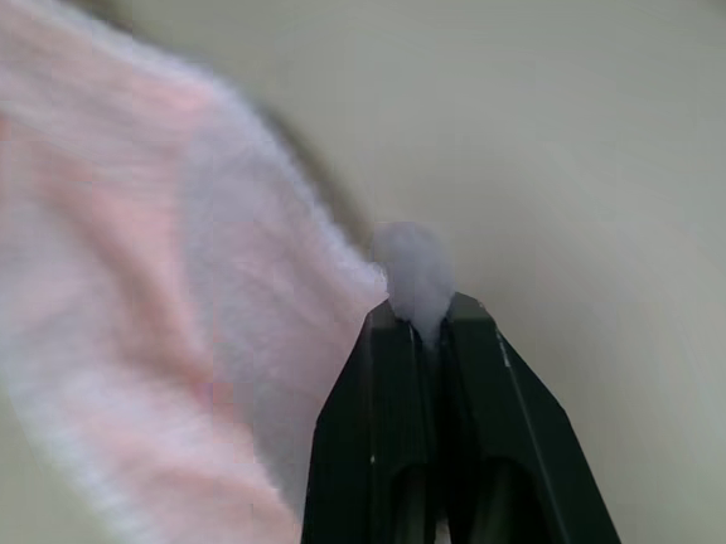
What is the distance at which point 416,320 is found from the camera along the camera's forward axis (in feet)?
0.254

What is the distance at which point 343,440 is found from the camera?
6.2 centimetres

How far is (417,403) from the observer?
0.063 metres

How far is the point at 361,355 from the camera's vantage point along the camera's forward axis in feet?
0.239

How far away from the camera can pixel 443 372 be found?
0.073 m

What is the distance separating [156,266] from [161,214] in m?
0.019

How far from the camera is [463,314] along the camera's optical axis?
0.076 m

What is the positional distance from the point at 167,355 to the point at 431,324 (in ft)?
0.368

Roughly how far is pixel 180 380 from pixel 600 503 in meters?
0.131

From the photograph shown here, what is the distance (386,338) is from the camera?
0.240 ft

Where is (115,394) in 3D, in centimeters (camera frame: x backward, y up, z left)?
(-16.1, -4.0, 8.1)

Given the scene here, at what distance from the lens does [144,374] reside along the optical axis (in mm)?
160

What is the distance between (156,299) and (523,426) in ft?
0.457

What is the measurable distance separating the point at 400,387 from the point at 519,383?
1.6 cm

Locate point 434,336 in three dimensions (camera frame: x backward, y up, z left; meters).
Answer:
(-0.076, -0.010, -0.011)

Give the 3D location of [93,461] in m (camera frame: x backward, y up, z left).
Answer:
(-0.162, -0.063, 0.089)

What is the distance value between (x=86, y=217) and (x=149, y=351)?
0.197ft

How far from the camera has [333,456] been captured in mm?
60
